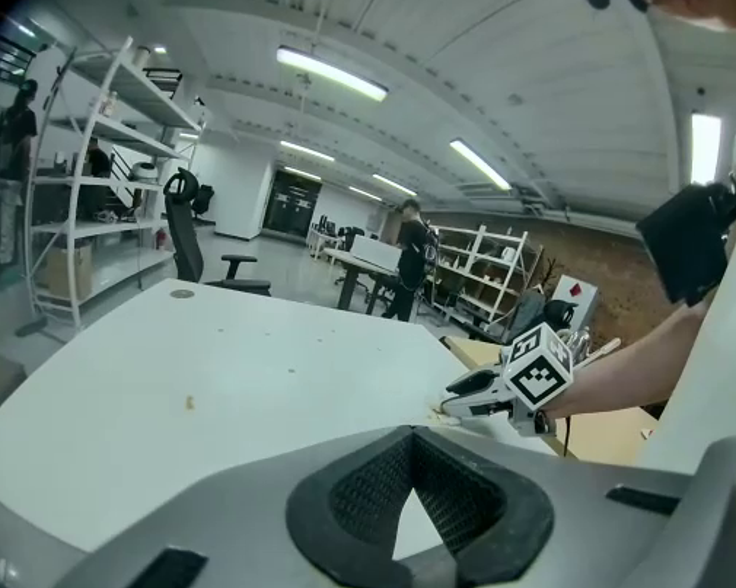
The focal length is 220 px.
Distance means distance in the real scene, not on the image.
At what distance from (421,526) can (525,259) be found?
4345mm

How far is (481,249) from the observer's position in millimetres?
4101

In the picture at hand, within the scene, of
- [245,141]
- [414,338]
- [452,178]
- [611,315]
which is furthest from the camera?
[245,141]

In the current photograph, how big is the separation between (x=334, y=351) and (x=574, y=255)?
13.245ft

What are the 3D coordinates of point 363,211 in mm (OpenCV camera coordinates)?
(-169, -2486, 6620)

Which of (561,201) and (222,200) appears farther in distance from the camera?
(222,200)

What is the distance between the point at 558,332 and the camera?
85.3 centimetres

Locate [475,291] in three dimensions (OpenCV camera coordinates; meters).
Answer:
(2.115, -0.079, 4.044)

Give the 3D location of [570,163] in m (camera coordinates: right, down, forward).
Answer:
(2.481, -1.806, 1.952)

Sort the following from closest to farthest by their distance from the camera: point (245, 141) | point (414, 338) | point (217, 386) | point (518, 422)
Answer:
point (518, 422), point (217, 386), point (414, 338), point (245, 141)

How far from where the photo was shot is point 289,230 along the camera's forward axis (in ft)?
22.683

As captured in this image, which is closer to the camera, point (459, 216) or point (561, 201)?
point (561, 201)

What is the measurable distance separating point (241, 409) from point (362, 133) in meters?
4.427

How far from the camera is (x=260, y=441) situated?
0.201 m

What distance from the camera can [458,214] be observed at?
5309 millimetres

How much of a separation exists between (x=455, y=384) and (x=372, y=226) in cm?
671.3

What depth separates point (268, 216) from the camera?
6767mm

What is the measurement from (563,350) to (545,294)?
143.52 inches

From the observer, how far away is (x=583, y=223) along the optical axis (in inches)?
94.69

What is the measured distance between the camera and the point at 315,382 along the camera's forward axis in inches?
12.89

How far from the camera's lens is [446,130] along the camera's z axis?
2777 millimetres

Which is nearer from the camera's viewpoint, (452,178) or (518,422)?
(518,422)

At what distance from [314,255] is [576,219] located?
244.71 inches
